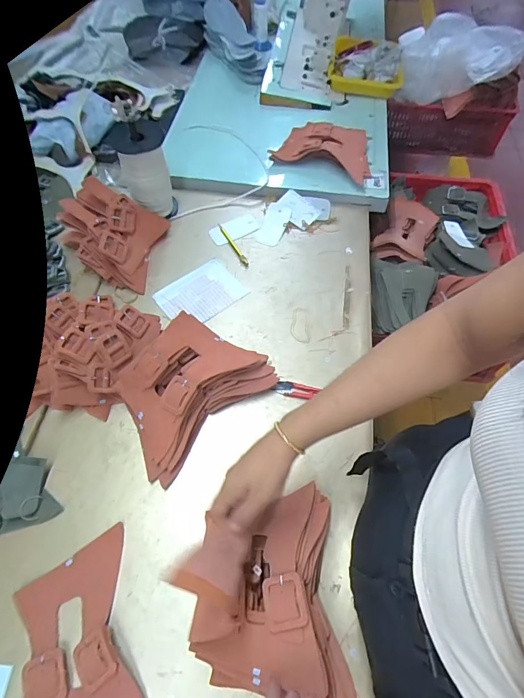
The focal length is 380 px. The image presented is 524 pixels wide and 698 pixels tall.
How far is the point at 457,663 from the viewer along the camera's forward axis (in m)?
0.27

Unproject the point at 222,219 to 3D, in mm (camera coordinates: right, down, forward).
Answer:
(-86, -282, 821)

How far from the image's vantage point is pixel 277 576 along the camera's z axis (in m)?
0.44

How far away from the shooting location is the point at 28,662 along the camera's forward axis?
452 mm

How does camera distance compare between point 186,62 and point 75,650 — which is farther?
point 186,62

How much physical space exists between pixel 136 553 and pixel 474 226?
43.84 inches

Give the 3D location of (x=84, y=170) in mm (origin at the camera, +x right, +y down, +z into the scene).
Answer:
(-401, -402, 851)

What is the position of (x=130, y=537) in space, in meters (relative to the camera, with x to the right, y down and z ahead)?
(-0.183, 0.263, 0.527)

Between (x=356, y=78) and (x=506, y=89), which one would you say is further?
(x=506, y=89)

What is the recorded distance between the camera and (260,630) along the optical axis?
418 millimetres

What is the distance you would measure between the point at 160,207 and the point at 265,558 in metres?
0.67

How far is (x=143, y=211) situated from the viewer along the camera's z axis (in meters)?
0.75

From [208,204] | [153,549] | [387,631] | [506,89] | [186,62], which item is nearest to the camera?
[387,631]

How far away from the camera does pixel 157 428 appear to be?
56.7 centimetres

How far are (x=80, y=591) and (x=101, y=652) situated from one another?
7.9 centimetres

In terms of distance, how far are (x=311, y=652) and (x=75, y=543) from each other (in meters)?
0.33

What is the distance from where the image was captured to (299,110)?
3.210ft

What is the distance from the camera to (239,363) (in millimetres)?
608

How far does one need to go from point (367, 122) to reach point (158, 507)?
38.41 inches

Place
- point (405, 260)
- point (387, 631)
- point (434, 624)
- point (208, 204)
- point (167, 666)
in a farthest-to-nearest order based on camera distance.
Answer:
point (405, 260)
point (208, 204)
point (167, 666)
point (387, 631)
point (434, 624)

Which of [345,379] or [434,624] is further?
[345,379]

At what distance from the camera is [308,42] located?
1080 mm

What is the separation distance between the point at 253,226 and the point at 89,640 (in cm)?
72.8
